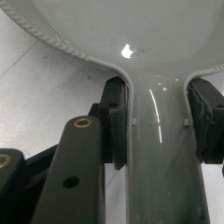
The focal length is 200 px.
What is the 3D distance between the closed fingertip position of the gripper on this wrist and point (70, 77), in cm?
6.2

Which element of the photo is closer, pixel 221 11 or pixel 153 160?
pixel 153 160

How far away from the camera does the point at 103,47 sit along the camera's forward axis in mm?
128

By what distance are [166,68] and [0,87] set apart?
0.102 metres

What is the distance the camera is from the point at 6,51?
0.464 ft

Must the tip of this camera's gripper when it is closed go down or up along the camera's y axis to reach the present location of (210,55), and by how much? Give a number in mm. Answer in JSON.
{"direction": "up", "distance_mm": 32}

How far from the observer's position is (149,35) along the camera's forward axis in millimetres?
135

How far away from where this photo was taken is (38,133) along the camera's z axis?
0.130 meters

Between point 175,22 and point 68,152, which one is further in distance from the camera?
point 175,22

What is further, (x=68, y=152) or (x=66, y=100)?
(x=66, y=100)

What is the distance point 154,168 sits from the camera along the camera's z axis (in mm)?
82

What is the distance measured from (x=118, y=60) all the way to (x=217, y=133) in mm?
74

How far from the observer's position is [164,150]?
8.4cm

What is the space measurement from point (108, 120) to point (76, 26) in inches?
2.94

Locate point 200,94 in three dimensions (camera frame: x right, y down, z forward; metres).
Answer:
(0.039, -0.008, 0.085)

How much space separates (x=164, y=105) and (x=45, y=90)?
0.265 feet

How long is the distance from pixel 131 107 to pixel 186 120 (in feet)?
0.087

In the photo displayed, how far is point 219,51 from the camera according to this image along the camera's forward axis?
0.393 ft

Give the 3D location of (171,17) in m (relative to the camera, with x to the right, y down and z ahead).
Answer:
(0.043, -0.069, 0.142)

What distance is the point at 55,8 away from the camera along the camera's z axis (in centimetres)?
12.8

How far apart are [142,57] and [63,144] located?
83mm

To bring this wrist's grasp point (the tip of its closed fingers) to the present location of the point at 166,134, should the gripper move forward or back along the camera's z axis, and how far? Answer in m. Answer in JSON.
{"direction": "back", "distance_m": 0.019}

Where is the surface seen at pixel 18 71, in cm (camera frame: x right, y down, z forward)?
(-5.9, -2.6, 13.9)

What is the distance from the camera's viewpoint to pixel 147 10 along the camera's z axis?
14.2cm

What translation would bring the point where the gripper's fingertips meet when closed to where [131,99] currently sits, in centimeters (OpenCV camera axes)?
(-1.2, -0.1, -1.2)

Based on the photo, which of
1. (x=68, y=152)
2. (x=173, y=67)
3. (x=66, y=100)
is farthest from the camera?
(x=66, y=100)

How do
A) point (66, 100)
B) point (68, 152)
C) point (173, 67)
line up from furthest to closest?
point (66, 100) → point (173, 67) → point (68, 152)
